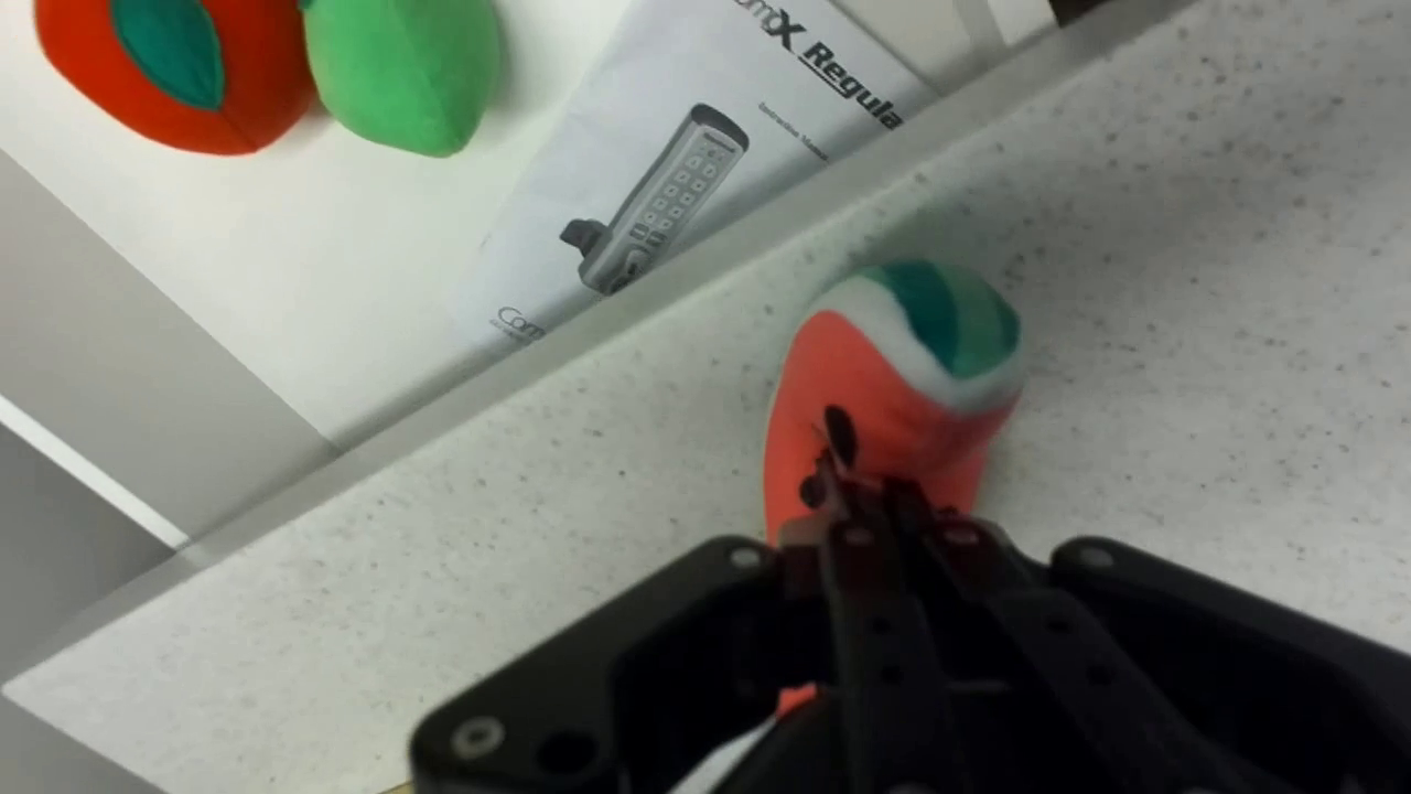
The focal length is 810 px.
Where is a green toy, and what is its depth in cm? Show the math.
Pixel: (404, 53)
Opposite edges: (314, 78), (497, 78)
Span in pixels = 497 − 314 = 183 px
True span ≈ 6.0 cm
Distance from the camera = focal length × true span / span in pixels = 810 × 6.0 / 183 = 26.6 cm
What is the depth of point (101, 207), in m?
0.378
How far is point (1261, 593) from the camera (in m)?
0.225
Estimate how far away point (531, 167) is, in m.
0.337
